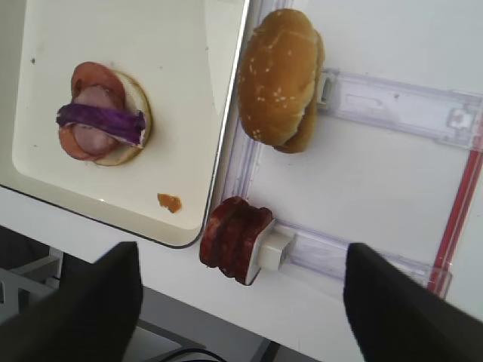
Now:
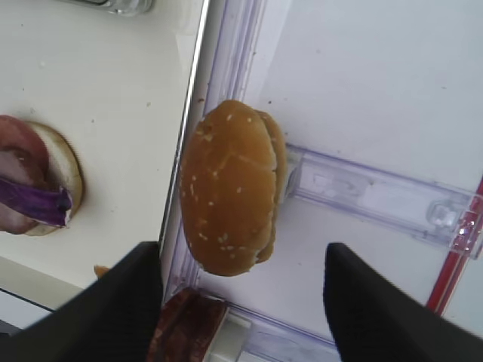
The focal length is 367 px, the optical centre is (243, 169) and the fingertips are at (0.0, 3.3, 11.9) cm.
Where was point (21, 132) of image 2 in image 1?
[105, 72]
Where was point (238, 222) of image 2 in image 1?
[289, 77]
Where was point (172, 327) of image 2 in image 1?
[228, 220]
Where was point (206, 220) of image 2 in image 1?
[263, 85]
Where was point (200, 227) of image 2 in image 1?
[258, 92]
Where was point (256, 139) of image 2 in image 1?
[301, 21]
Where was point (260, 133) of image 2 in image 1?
[304, 18]
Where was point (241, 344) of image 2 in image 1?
[287, 243]
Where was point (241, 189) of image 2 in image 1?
[291, 52]
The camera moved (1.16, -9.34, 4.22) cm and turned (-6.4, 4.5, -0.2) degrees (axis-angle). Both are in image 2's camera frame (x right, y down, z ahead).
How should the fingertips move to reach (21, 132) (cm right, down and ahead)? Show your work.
Match in image 1: (105, 72)
Lens distortion: small
Without the rotation = (105, 72) rotated by (6.4, -4.5, 0.2) degrees = (65, 22)
Disparity in y = 22 - 132 = -110 px
Pixels from centre = 22 - 169 = -147 px
Depth = (focal length * move down - pixels from centre * move ahead) / disparity = (367 * (-9.34) - (-147) * 4.22) / (-110) = (-3427.78 - (-620.34)) / (-110) = -2807.44 / (-110) = 25.5 cm
Right of the camera: about -15.2 cm
Down from the camera: about -2.6 cm
From the fingertips = (right, down, depth) - fingertips = (-15.2, -2.6, 25.5) - (0.0, 3.3, 11.9) = (-15.2, -5.9, 13.6) cm
Is that point where the fingertips would close? no
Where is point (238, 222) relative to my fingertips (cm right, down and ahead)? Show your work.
Match in image 1: (289, 77)
Lens distortion: small
Without the rotation = (289, 77) rotated by (6.4, -4.5, 0.2) degrees = (261, 33)
Disparity in y = 33 - 222 = -189 px
Pixels from centre = 33 - 169 = -136 px
Depth = (focal length * move down - pixels from centre * move ahead) / disparity = (367 * (-9.34) - (-136) * 4.22) / (-189) = (-3427.78 - (-573.92)) / (-189) = -2853.86 / (-189) = 15.1 cm
Right of the camera = (x - centre x) * depth / focal length = (238 - 243) * 15.1 / 367 = -0.2 cm
Down from the camera = (y - centre y) * depth / focal length = (222 - 169) * 15.1 / 367 = 2.2 cm
From the fingertips = (right, down, depth) - fingertips = (-0.2, 2.2, 15.1) - (0.0, 3.3, 11.9) = (-0.2, -1.1, 3.2) cm
Is that point where the fingertips would close? no
